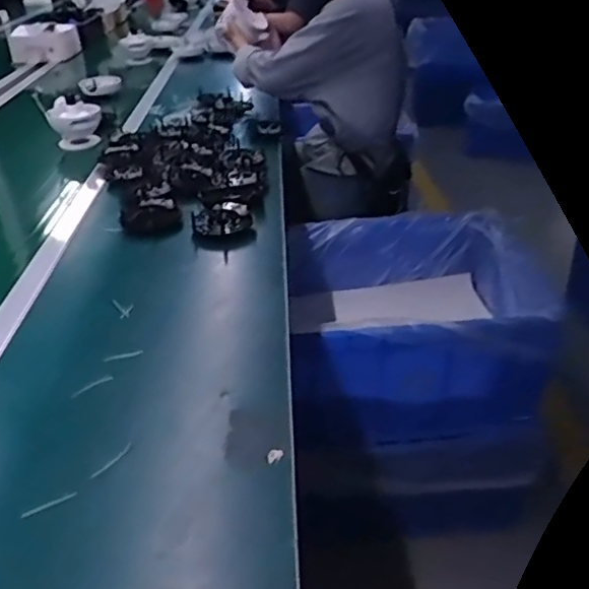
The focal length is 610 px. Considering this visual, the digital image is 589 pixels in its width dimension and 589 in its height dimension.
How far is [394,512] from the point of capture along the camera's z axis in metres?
1.242

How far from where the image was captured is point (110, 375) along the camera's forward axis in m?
0.697

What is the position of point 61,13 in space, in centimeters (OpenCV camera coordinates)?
(-94.6, -113.9, 247.4)

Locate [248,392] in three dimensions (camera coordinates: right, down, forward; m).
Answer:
(-0.050, 0.105, 0.655)

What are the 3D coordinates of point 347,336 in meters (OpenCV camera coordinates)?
(0.094, 0.074, 1.077)

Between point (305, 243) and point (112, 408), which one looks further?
point (305, 243)

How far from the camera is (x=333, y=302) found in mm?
1525

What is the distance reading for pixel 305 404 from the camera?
3.773ft

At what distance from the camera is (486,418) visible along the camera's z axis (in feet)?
3.974

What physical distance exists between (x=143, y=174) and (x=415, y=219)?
0.613 metres

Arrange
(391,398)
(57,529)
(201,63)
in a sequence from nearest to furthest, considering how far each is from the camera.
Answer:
(57,529) → (391,398) → (201,63)

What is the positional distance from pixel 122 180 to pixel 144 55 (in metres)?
1.385

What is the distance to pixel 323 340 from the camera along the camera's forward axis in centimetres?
108.3

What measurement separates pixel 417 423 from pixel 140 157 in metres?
0.784

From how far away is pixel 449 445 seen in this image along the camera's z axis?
4.012 ft

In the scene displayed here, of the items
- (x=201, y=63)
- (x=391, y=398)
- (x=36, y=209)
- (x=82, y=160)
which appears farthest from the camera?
(x=201, y=63)

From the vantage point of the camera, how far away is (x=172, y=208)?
3.393 ft

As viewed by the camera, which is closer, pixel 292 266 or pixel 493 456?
pixel 493 456

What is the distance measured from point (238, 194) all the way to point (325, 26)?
0.742 m

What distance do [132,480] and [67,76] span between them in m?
2.023

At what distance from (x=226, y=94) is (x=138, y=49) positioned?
0.762m

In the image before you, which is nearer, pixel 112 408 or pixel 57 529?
pixel 57 529

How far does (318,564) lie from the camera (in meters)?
1.240
